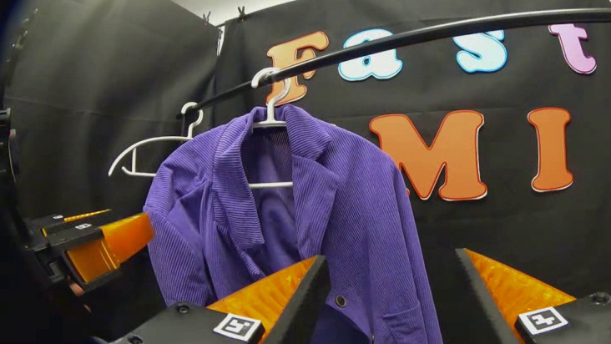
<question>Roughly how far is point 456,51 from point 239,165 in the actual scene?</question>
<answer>85.2 centimeters.</answer>
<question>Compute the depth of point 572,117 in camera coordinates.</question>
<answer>54.4 centimeters.</answer>
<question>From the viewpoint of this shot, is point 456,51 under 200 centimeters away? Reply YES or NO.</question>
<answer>YES.</answer>
